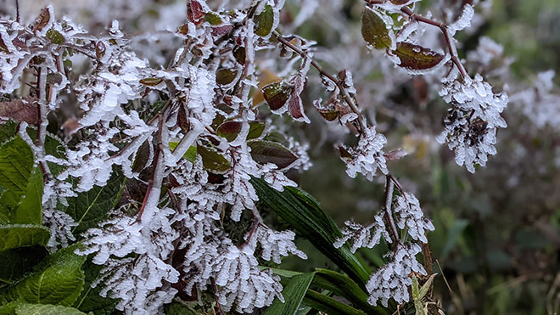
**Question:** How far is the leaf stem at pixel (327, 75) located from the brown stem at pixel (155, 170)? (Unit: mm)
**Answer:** Roughly 172 mm.

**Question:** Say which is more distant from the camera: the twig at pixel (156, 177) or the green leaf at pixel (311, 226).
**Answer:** The green leaf.

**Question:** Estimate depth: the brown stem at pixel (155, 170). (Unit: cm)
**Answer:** Roughly 63.1 cm.

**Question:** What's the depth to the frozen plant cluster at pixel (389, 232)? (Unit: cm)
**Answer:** Roughly 73.1 cm.

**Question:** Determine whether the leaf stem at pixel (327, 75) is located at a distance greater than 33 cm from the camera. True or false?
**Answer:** True.

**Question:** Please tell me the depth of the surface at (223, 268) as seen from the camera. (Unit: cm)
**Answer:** Roughly 65.0 cm.

